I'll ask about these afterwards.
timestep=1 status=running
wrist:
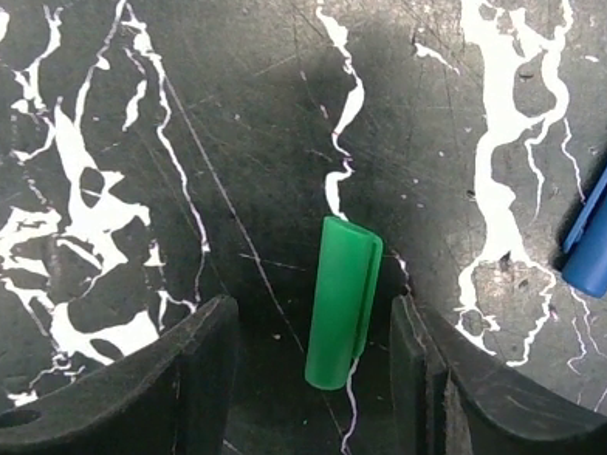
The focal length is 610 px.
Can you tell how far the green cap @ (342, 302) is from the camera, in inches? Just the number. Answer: 6
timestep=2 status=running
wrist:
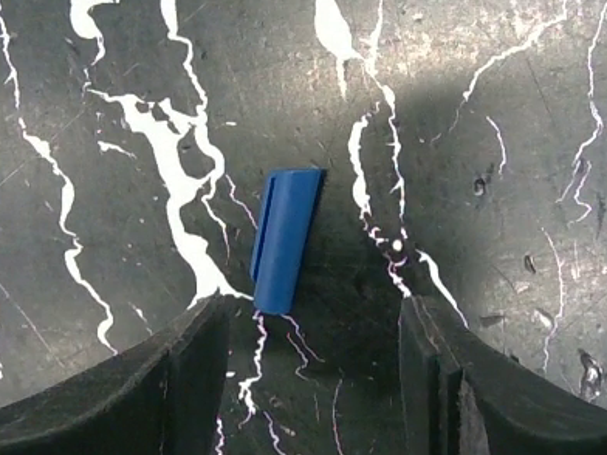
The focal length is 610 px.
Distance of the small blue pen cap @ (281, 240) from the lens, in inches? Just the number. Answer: 7
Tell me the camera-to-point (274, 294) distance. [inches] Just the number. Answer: 7
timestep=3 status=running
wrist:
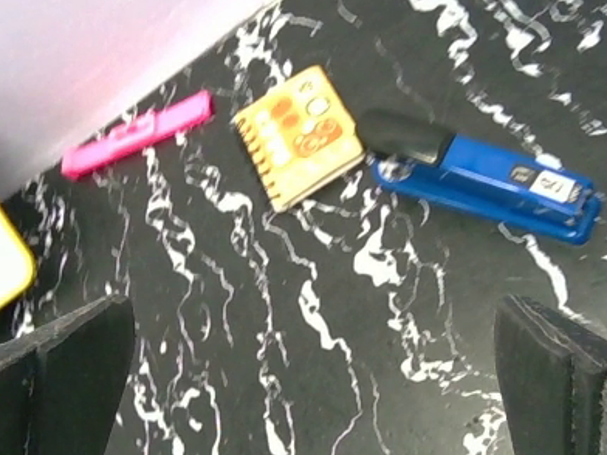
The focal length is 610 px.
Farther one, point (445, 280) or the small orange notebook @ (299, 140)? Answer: small orange notebook @ (299, 140)
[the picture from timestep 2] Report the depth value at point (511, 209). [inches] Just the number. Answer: 6
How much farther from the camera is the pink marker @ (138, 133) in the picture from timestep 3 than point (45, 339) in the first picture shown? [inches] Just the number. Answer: 16
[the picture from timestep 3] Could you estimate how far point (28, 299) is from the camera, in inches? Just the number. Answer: 22
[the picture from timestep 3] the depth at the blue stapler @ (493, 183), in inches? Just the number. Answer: 13
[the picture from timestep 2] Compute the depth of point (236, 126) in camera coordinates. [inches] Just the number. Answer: 7
